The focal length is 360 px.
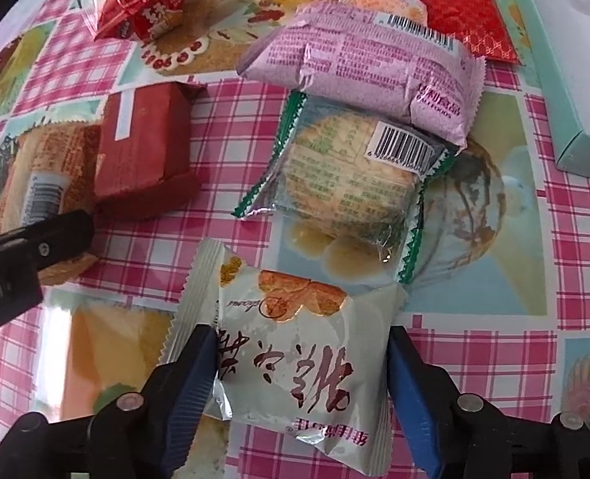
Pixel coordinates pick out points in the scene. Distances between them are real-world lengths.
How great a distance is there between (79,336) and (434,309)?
16.5 centimetres

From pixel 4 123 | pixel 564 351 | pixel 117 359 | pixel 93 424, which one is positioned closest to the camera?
pixel 93 424

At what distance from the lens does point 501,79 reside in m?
0.16

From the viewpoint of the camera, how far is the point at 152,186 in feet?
0.47

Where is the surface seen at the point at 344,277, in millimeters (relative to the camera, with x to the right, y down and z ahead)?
(20, 15, 145)

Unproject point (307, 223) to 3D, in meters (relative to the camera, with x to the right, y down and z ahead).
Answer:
(0.005, -0.006, 0.139)

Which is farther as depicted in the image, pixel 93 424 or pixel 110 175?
pixel 110 175

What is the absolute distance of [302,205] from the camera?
13.4 centimetres

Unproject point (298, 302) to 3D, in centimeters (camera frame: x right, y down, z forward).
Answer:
(0.1, 2.0, 11.1)

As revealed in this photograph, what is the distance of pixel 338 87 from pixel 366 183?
46mm

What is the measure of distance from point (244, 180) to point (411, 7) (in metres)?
0.12

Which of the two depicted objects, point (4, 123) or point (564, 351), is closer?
point (564, 351)

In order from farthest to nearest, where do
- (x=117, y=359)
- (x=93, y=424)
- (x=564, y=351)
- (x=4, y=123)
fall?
1. (x=4, y=123)
2. (x=117, y=359)
3. (x=564, y=351)
4. (x=93, y=424)

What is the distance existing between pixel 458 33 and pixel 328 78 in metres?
0.10

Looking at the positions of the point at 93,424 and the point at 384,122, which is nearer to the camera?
the point at 93,424

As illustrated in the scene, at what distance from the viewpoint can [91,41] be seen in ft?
0.76

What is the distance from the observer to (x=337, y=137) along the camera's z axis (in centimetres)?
14.2

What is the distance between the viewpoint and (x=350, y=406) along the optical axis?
0.318ft

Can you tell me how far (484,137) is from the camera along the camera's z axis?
153mm

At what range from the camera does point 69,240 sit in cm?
13.6

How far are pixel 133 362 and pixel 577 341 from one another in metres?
0.20

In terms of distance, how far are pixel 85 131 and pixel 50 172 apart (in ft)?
0.11

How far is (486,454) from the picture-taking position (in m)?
0.06
